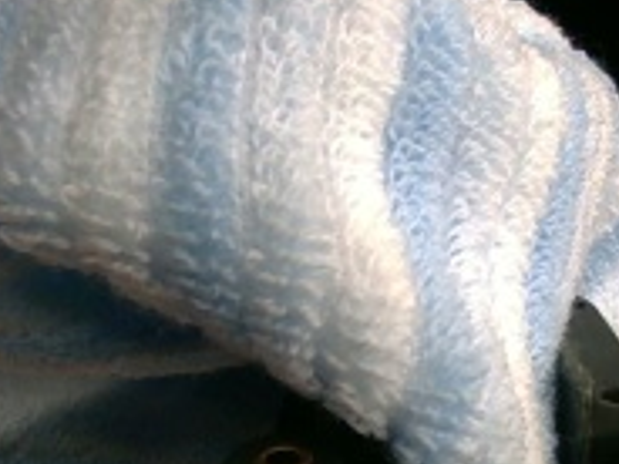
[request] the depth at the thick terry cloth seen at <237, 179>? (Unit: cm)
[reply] 7.2
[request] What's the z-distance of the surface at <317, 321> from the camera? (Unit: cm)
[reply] 7.2
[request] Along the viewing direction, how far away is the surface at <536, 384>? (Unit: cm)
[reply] 8.0
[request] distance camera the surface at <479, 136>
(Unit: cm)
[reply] 8.2
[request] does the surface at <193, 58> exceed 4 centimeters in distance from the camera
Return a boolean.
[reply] true
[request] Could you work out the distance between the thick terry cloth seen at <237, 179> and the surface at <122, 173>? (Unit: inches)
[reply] 0.4
